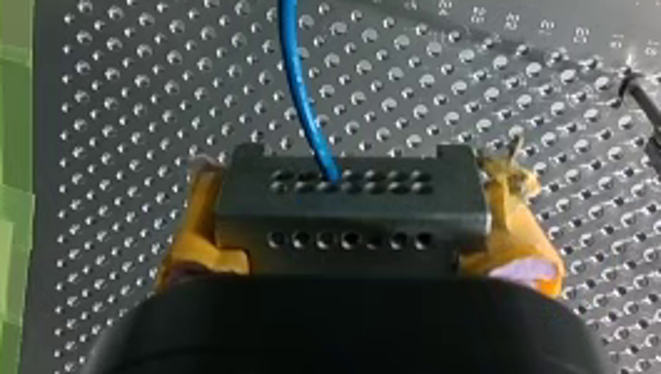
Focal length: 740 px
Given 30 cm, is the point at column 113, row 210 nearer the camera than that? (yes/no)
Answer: no
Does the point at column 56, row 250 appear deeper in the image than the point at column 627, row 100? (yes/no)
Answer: yes
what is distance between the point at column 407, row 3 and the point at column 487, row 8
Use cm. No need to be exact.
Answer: It's about 5 cm.
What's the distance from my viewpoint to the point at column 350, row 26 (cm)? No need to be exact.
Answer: Depth: 45 cm.
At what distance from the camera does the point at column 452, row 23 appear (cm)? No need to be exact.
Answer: That's 43 cm.
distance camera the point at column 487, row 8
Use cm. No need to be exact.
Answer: It's about 43 cm away.
